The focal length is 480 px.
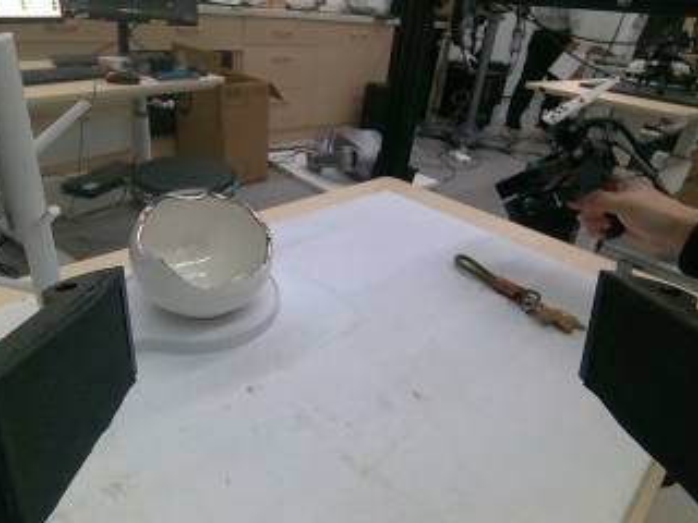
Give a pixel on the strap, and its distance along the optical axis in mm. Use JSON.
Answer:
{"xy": [513, 288], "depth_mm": 587}

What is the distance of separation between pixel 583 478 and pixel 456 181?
2801 millimetres

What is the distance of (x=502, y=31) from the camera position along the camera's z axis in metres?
3.831

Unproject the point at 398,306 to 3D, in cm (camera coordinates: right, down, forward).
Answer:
(5.5, 5.1, 54.8)

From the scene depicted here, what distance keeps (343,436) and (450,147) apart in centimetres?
359.2

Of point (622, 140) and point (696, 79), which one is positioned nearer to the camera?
point (622, 140)

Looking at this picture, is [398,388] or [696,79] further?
[696,79]

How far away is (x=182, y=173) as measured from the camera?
4.525ft

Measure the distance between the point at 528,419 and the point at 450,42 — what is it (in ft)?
12.823

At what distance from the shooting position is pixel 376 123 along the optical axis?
3510mm

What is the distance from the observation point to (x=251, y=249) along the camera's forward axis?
0.479 meters

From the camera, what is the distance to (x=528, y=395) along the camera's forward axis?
0.444 metres

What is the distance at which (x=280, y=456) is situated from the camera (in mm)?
350

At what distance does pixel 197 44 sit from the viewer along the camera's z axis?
2625 mm

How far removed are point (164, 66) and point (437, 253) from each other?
1506 mm

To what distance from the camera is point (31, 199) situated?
12.51 inches

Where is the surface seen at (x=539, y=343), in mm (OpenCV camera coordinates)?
(201, 87, 519)

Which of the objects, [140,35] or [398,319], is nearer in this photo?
[398,319]
